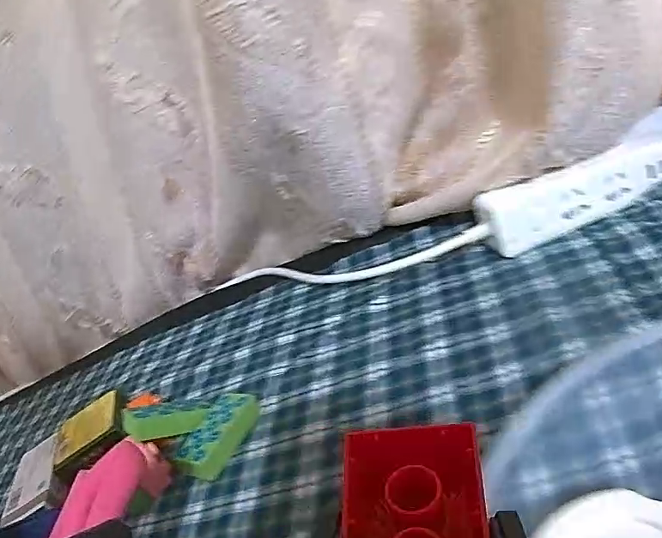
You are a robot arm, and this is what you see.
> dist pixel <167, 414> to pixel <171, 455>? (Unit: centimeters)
2.6cm
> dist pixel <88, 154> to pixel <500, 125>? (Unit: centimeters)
38.5cm
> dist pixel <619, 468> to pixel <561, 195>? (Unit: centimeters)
23.2cm
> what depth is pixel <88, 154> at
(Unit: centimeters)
48.8cm
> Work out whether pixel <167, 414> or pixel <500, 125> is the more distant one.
pixel <500, 125>
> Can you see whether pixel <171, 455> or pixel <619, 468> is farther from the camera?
pixel <171, 455>
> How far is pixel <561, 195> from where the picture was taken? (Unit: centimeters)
36.2cm
